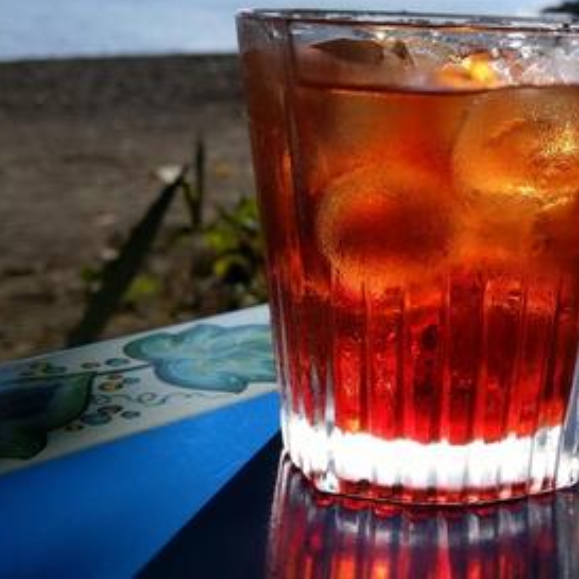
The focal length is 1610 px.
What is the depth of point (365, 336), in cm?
31.8
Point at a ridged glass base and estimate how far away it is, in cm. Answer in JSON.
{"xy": [429, 465], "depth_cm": 31.5}
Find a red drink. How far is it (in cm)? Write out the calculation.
Position in the image: (435, 259)
Edges: (406, 47), (461, 501)
Apparent size = sqrt((461 - 406)^2 + (501 - 47)^2) = 457 px
True size: about 9.0 cm
Distance = focal length * true size / apparent size = 1610 * 9.0 / 457 = 31.7 cm
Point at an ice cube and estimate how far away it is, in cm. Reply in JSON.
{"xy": [524, 151], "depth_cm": 31.4}
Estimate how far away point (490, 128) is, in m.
0.313
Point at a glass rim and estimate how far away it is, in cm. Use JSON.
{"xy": [459, 22], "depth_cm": 31.0}
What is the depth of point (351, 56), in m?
0.306
